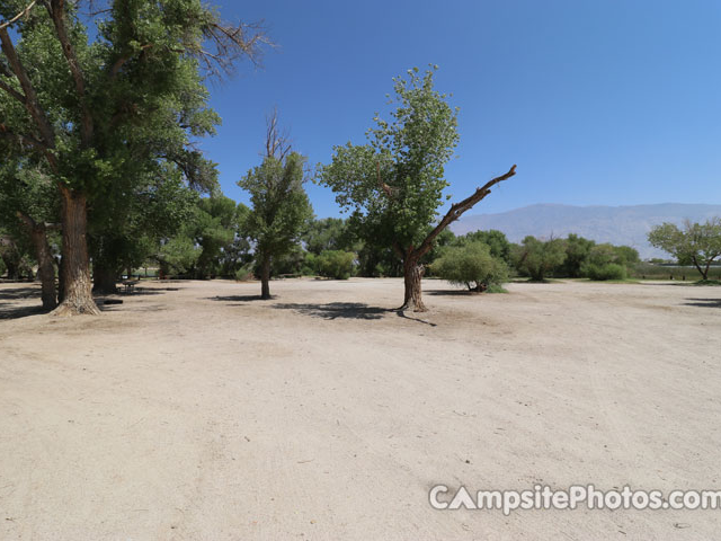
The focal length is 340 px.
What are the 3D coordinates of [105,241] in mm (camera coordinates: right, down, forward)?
(-14511, -1623, 18618)

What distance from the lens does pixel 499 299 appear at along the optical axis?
1946 centimetres

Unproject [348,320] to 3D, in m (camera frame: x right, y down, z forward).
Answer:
(-0.42, 1.66, 11.16)

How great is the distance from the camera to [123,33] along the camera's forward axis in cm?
1005

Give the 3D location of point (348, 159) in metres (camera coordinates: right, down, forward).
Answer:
(-0.49, -4.29, 13.10)

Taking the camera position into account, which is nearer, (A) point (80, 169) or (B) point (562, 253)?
(A) point (80, 169)

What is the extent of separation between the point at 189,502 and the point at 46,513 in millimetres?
868

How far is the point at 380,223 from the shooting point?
42.5ft

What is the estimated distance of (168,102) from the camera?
11768 millimetres

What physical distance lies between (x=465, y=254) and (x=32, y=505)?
23841mm

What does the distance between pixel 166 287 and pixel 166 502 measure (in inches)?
1105

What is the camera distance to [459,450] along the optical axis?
325 cm

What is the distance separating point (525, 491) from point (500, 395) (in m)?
2.11

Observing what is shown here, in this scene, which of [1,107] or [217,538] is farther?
[1,107]

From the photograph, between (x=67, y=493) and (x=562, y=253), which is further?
(x=562, y=253)

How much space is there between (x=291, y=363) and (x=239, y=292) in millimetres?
18323

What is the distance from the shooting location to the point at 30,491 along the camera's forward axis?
7.59ft

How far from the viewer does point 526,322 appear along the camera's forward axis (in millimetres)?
10918

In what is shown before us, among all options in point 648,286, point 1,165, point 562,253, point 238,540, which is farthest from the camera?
point 562,253

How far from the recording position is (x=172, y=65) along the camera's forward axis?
10.7 m

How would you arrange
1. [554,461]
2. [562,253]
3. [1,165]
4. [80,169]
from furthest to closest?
[562,253], [1,165], [80,169], [554,461]

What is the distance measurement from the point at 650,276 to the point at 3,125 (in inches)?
2620

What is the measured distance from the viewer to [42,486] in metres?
2.38
